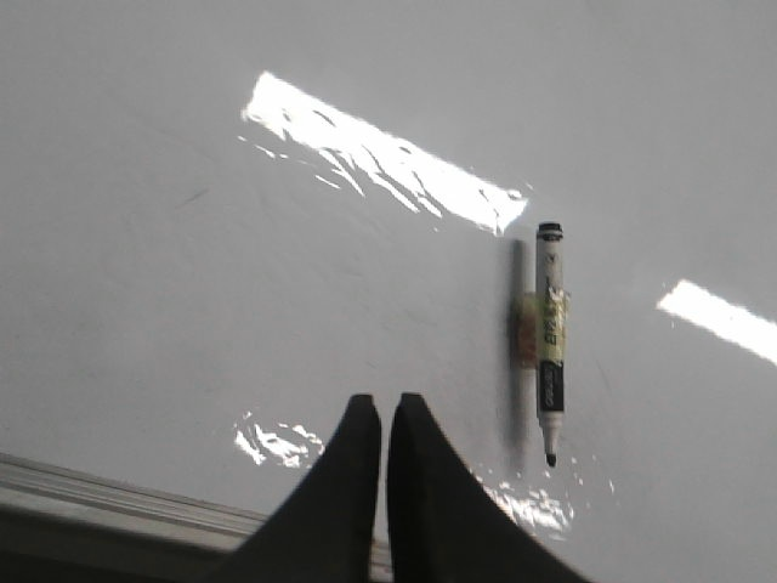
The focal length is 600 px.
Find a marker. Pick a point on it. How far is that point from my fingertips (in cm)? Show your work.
Where the fingertips would meet: at (387, 437), depth ≈ 11.6 cm
Marker: at (551, 300), depth ≈ 33.4 cm
Forward = object depth − fingertip depth = 33.4 − 11.6 = 21.8 cm
Right of the fingertips ≈ 9.1 cm
Down from the fingertips ≈ -1.4 cm
Distance = √(forward² + right² + down²) = √(21.8² + 9.1² + (-1.4)²) = 23.7 cm
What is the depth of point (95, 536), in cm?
25.2
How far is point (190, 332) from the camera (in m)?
0.27
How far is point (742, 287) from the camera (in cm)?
43.8
